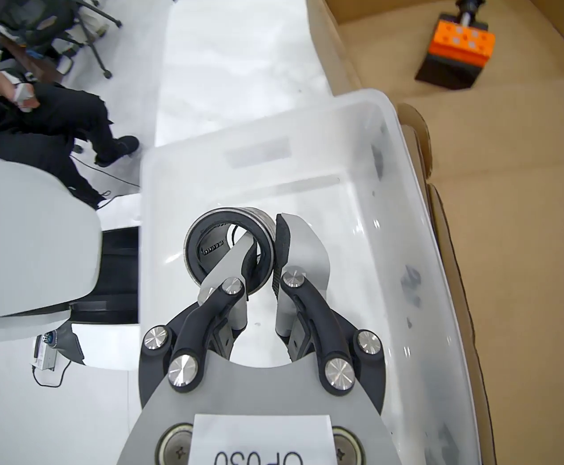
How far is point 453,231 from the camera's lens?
6.31 inches

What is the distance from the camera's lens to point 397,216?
0.15 meters

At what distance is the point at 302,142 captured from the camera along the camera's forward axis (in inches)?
7.03

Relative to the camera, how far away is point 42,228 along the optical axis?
9.36 inches

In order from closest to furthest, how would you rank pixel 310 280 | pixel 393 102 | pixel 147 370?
pixel 147 370 < pixel 310 280 < pixel 393 102

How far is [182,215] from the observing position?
8.52 inches

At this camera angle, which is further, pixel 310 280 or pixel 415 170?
pixel 415 170

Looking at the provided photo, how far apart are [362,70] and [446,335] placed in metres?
0.30

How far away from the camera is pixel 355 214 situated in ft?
0.75

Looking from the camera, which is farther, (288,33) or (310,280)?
(288,33)

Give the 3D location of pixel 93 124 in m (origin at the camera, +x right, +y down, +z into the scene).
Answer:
(-0.824, -0.468, 0.841)

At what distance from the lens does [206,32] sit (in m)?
0.34

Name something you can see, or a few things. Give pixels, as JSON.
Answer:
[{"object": "clear bin", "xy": [264, 131]}]

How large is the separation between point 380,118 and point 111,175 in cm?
147.7

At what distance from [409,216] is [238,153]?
0.475 ft

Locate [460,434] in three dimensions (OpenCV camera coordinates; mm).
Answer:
(96, 108, 109)

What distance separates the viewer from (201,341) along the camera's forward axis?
0.217 ft

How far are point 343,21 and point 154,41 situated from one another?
190.1 centimetres
